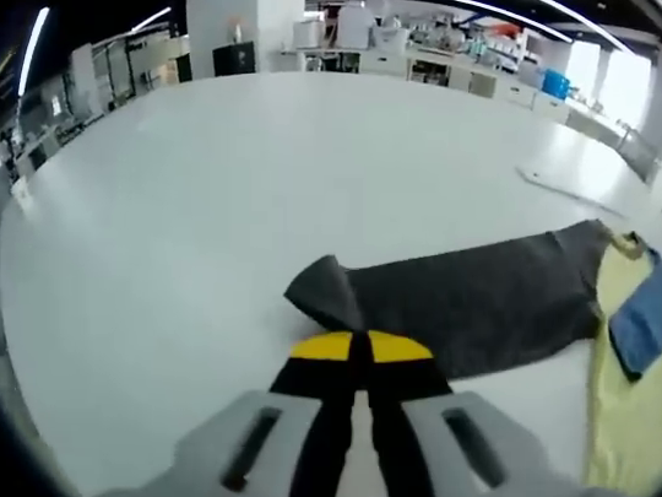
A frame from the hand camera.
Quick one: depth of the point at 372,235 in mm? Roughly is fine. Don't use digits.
two hundred forty-two millimetres

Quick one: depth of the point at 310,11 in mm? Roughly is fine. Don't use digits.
four thousand one hundred ninety-three millimetres

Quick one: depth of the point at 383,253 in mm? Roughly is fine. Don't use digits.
two hundred twenty-six millimetres

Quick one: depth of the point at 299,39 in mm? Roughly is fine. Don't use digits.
one thousand seven hundred seventeen millimetres

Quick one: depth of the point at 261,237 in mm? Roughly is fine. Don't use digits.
two hundred forty-three millimetres

